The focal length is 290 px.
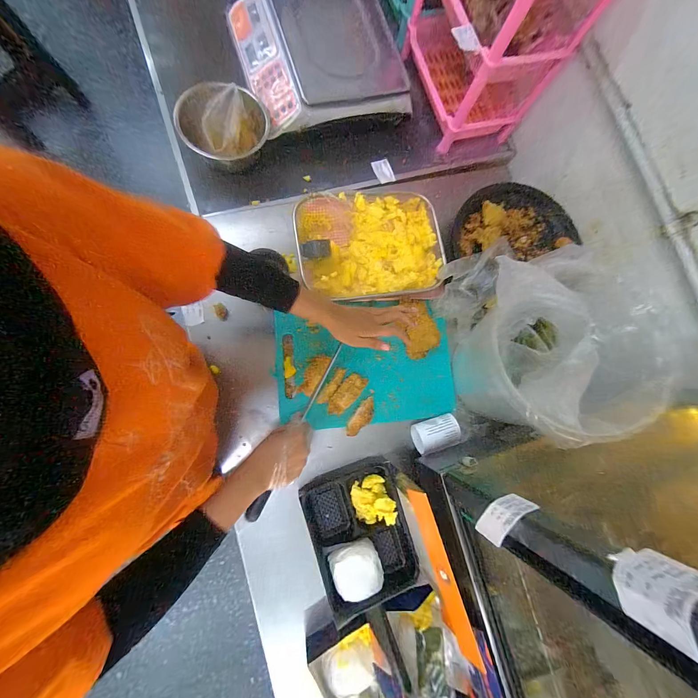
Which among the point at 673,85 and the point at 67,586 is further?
the point at 673,85

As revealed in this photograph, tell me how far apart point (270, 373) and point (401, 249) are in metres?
0.353

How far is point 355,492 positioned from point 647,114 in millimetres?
859

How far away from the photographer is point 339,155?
2.204 ft

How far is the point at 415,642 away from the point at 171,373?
58.2 cm

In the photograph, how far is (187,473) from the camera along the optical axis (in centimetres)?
33.9

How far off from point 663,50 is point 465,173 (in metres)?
0.335

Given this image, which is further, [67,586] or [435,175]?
[435,175]

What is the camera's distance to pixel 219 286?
0.426 m

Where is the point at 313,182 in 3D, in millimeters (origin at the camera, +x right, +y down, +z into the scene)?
(-81, -380, 674)

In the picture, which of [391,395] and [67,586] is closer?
[67,586]

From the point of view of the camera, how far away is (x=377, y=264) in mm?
572

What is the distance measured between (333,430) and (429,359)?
0.783ft

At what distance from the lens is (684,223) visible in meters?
0.509

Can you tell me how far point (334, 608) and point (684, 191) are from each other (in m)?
0.936

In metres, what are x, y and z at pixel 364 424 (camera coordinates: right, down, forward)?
(0.030, 0.144, 0.559)

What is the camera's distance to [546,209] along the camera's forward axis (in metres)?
0.678

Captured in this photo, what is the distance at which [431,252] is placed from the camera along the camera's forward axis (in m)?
0.603

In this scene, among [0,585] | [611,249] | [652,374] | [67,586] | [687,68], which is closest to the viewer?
[0,585]

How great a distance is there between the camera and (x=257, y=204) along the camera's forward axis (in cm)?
63.0

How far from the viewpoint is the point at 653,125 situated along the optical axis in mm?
524

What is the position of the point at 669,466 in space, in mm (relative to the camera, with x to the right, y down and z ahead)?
(388, 142, 357)

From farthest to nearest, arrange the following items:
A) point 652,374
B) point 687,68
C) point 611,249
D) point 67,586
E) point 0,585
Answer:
1. point 611,249
2. point 687,68
3. point 652,374
4. point 67,586
5. point 0,585
